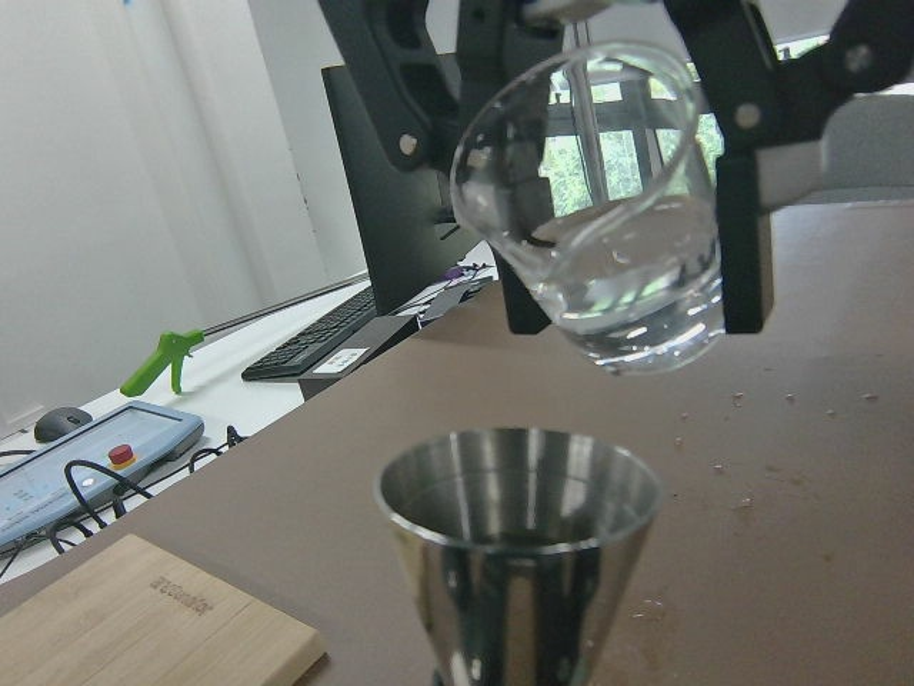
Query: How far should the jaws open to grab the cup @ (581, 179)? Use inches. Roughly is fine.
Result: roughly 2 in
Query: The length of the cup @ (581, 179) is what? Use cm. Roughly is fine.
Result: I make the cup @ (581, 179) about 7 cm.
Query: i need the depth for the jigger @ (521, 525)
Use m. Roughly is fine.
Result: 0.14 m, roughly.
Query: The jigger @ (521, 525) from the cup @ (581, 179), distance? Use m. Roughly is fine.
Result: Best guess: 0.07 m.
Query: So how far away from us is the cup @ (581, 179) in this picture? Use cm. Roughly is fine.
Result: The depth is 13 cm.
